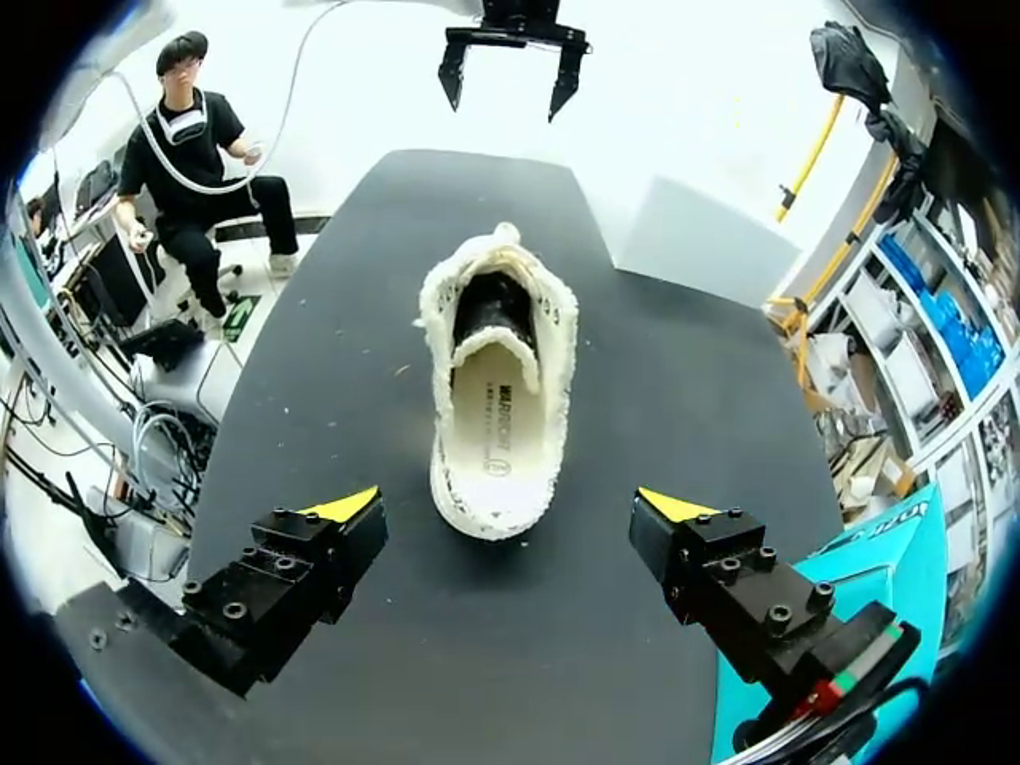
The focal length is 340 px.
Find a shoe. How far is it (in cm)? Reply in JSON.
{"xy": [498, 319], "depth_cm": 20.7}
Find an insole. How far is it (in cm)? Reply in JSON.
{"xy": [494, 453], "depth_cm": 20.5}
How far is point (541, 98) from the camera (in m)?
1.036
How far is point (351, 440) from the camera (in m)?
0.218
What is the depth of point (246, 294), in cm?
119.4
